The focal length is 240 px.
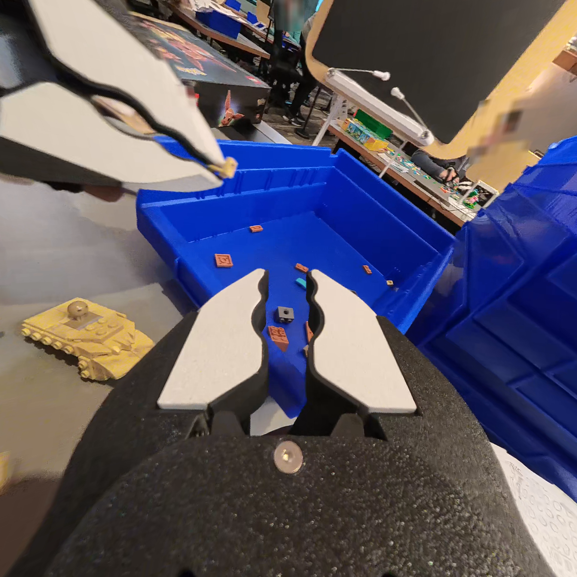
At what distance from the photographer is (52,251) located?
198 millimetres

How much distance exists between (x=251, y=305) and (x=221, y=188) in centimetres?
18.9

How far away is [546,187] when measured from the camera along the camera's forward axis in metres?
0.241

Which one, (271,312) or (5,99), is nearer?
(5,99)

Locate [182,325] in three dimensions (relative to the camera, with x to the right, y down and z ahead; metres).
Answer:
(-0.038, 0.013, 0.087)

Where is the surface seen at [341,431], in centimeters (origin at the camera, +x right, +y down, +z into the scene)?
(1.3, 3.4, 5.8)

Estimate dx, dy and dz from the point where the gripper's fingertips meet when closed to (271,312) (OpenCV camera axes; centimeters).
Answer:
(-1.7, 3.3, 10.3)

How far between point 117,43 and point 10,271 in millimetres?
175

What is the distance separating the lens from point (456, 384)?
0.767 feet

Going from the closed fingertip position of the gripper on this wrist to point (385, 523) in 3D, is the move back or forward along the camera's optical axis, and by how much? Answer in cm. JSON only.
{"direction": "back", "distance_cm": 10.2}

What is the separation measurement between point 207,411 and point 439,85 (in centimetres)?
53.4

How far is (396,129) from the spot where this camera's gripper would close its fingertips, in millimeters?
420

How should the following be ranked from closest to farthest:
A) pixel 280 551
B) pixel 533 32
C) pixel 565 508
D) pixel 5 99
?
pixel 280 551
pixel 5 99
pixel 565 508
pixel 533 32

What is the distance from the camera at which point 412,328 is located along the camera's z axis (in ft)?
0.903

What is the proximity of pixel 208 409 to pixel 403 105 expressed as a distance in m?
0.522

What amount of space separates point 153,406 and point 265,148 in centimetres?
26.0

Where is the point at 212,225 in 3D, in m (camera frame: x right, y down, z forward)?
(-0.085, -0.069, 0.268)

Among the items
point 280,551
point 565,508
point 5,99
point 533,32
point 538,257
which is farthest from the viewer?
point 533,32

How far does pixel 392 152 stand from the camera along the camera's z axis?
68.20 inches

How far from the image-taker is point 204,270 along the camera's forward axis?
7.23 inches

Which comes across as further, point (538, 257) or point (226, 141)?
point (226, 141)

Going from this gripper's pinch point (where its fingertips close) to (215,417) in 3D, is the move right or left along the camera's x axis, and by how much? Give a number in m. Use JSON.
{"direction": "left", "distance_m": 0.017}

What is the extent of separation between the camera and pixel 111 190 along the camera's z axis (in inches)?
5.29

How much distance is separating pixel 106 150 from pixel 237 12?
508.6 cm

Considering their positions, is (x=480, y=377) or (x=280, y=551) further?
(x=480, y=377)

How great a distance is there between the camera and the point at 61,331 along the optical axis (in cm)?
14.6

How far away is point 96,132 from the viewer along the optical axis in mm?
108
